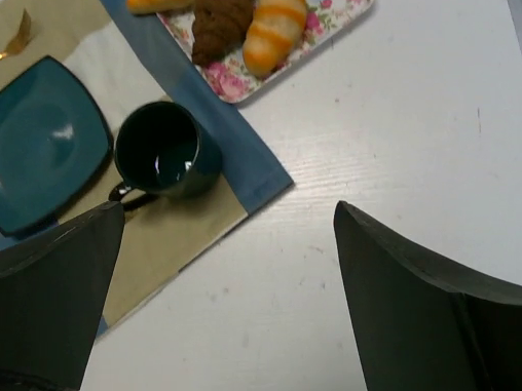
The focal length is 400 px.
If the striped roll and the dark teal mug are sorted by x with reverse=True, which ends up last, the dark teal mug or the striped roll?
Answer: the dark teal mug
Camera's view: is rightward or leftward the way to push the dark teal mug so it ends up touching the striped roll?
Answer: rightward
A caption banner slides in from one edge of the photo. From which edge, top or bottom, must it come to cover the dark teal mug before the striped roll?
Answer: bottom
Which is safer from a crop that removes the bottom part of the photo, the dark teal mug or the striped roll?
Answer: the striped roll
